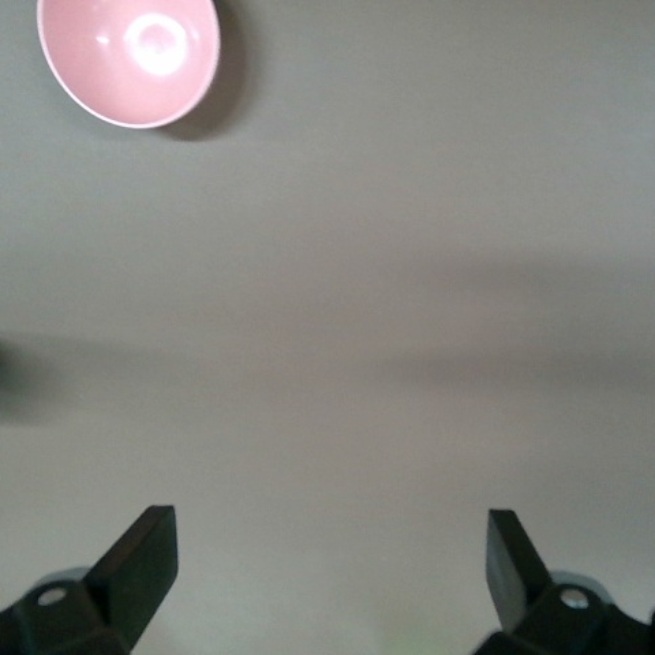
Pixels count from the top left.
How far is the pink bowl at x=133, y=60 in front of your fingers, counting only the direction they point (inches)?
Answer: 12.0
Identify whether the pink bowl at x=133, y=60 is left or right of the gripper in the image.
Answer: left
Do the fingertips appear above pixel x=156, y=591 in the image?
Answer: yes
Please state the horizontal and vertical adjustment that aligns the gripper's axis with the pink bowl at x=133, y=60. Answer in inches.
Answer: 7.3 to the left / 9.9 up
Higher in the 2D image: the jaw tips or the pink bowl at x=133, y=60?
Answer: the pink bowl at x=133, y=60
